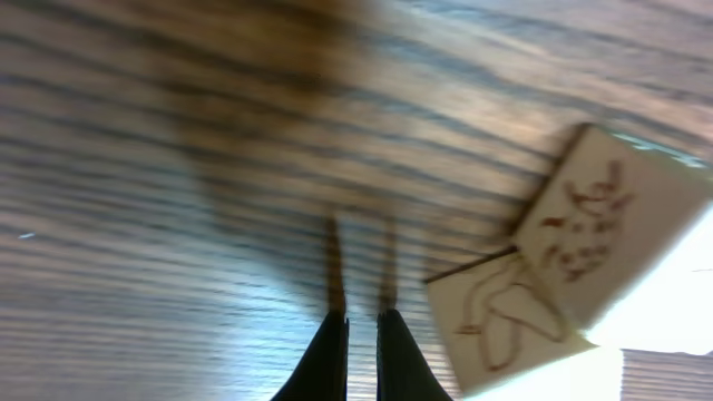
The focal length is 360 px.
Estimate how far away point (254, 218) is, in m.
0.08
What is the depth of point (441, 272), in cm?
9.2
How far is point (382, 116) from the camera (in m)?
0.07
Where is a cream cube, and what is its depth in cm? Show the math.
Position in the image: (615, 233)
Endpoints: (613, 133), (613, 345)
Apparent size = 345 - 133 = 212 px
Real size ≈ 3.9 cm
Distance = focal length * real size / apparent size = 360 * 3.9 / 212 = 6.6 cm
